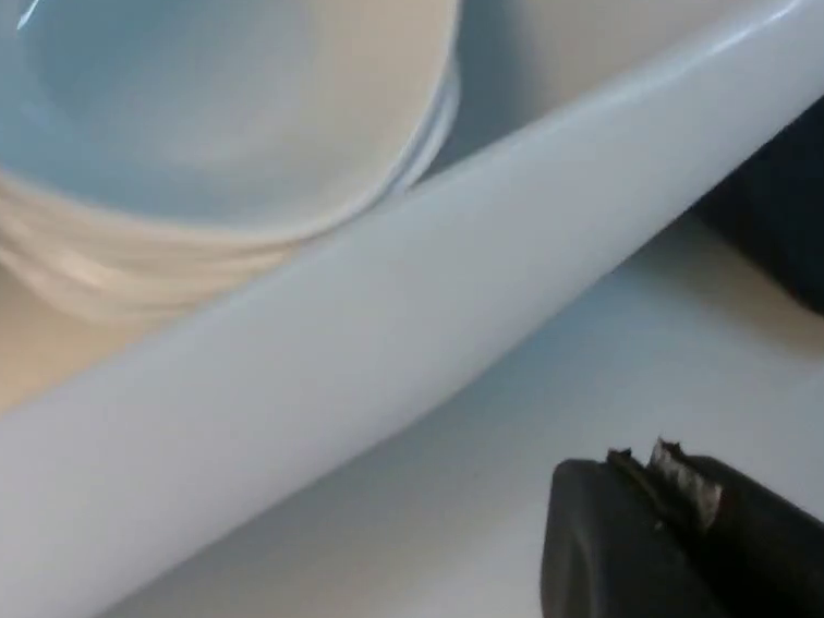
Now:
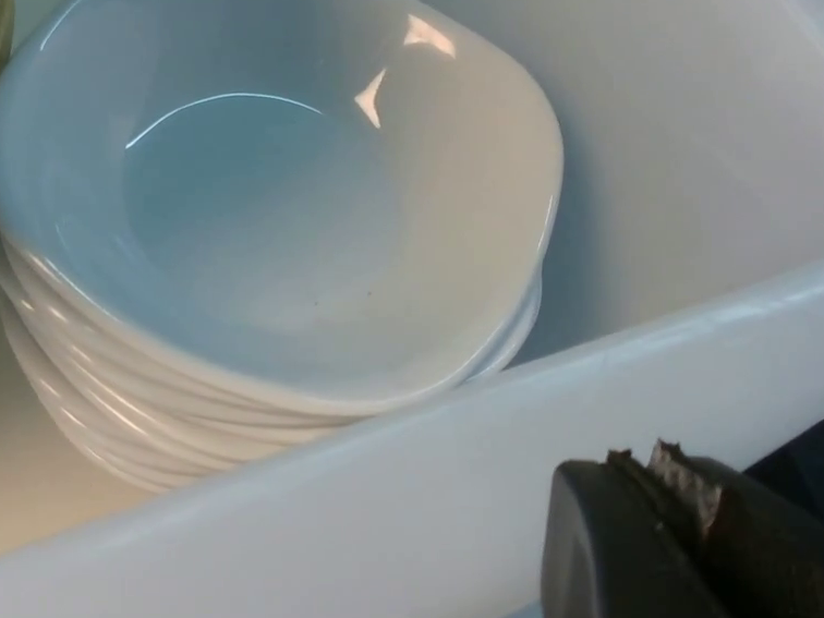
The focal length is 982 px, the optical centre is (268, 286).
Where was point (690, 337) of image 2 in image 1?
[569, 129]
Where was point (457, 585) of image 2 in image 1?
[365, 394]
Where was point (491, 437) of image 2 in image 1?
[384, 258]
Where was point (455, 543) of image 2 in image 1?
[360, 358]
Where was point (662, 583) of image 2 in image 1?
on the gripper
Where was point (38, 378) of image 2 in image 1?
out of view
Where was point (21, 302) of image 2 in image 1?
out of view
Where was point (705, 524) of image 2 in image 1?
on the gripper
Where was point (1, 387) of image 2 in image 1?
out of view
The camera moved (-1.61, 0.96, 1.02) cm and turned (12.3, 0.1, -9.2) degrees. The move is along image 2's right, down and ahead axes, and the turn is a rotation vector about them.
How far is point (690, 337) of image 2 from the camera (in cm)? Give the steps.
In image 1: (569, 129)
Lens distortion: small
With the camera's turn undone = (569, 129) rotated by (-12.3, -0.1, 9.2) degrees = (570, 390)
Disparity in x = 570 - 690 = -120 px
Pixels from centre = 570 - 268 = 302 px
Depth = (focal length · move right - pixels from centre · move ahead) / disparity = (982 · (-1.61) - 302 · 1.02) / (-120) = (-1581.02 - 308.04) / (-120) = -1889.06 / (-120) = 15.7 cm
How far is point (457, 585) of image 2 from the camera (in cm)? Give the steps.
In image 1: (365, 394)
Lens distortion: small
With the camera's turn undone = (365, 394) rotated by (-12.3, -0.1, 9.2) degrees = (331, 630)
Disparity in x = 331 - 457 = -126 px
Pixels from centre = 331 - 268 = 63 px
Depth = (focal length · move right - pixels from centre · move ahead) / disparity = (982 · (-1.61) - 63 · 1.02) / (-126) = (-1581.02 - 64.26) / (-126) = -1645.28 / (-126) = 13.1 cm
